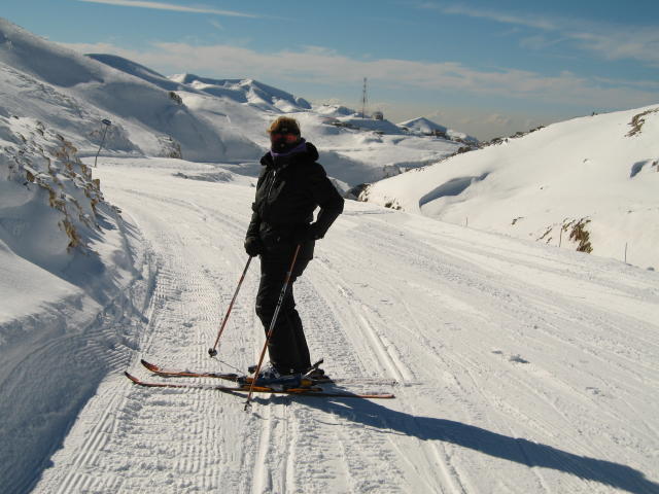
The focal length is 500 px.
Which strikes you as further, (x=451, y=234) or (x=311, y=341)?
(x=451, y=234)

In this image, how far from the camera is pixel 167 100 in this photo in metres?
69.4

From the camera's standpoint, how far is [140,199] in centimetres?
1387

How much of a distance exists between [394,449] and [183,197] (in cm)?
1320

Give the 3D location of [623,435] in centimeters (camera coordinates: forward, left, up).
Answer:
(348, -205, -132)

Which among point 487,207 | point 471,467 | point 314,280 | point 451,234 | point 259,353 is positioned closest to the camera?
point 471,467

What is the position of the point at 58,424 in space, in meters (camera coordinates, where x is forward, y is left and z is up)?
(2.96, 1.61, -1.06)

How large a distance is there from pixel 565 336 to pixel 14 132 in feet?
24.1

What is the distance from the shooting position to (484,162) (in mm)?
21922

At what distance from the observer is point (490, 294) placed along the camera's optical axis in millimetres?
7105

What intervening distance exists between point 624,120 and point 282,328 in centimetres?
2093

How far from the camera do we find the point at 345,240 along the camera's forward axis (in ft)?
34.4

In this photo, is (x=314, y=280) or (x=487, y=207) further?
(x=487, y=207)

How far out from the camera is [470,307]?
6.46 metres

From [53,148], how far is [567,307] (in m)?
7.97

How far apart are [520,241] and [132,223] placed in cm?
812

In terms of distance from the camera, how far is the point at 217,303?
5.90m

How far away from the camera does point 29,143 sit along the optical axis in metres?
6.64

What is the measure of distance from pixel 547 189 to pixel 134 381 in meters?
16.7

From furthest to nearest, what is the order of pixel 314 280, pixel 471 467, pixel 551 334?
pixel 314 280 > pixel 551 334 > pixel 471 467

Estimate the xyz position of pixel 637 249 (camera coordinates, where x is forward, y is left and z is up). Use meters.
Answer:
(11.57, -7.16, -0.06)

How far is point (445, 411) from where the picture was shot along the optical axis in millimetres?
3715
